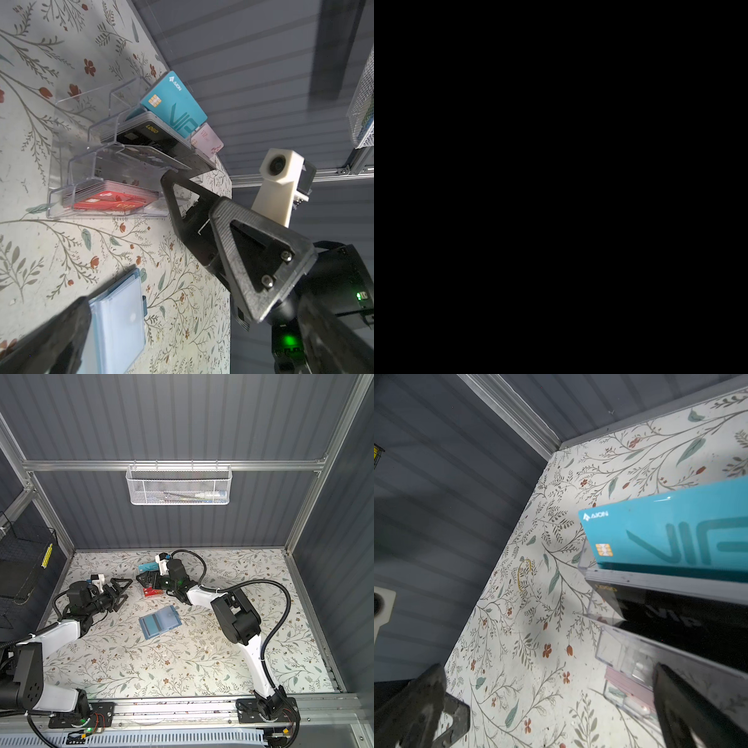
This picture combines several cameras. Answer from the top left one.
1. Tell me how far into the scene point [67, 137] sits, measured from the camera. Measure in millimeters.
212 millimeters.
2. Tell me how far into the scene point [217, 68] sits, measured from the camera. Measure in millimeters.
454 millimeters.
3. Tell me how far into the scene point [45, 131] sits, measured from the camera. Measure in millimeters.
194 millimeters.
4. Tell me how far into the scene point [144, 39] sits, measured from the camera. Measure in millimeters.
348 millimeters.
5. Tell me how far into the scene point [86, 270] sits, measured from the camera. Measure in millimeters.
223 millimeters.
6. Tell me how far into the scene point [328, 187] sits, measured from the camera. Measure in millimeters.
785 millimeters.
